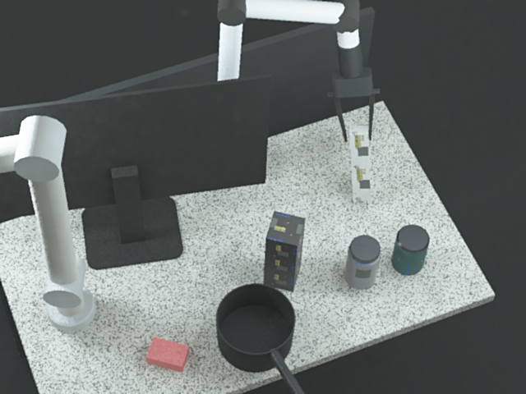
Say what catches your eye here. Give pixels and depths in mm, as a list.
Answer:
- box (283,250): 2613 mm
- block (168,355): 2629 mm

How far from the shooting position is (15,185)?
101.53 inches

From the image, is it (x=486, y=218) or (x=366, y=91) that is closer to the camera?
(x=366, y=91)

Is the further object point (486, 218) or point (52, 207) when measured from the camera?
point (486, 218)

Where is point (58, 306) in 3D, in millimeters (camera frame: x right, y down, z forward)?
(-433, 232, 2604)

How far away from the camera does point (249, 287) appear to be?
2663 millimetres

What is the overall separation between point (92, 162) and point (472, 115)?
6.399ft

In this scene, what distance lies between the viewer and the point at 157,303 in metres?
2.73

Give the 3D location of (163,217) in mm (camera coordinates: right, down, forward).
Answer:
(-231, 47, 2842)

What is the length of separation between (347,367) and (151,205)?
3.497ft

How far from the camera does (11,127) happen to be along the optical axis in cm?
241.1

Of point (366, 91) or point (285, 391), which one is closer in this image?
point (366, 91)

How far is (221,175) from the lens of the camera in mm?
2685

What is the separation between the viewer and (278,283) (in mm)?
2738

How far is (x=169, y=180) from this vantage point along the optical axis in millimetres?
2667

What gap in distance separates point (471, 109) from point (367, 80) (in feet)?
5.30

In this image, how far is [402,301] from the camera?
2748 millimetres

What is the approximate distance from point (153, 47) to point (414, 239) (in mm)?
1859
